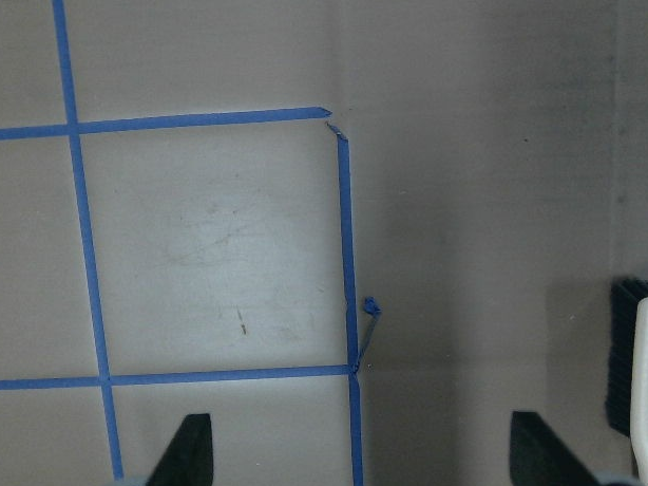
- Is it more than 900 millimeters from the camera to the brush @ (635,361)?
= Nope
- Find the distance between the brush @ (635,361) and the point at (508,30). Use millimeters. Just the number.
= 298
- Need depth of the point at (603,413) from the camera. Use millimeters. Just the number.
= 464
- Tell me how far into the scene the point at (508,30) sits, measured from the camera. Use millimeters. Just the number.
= 419
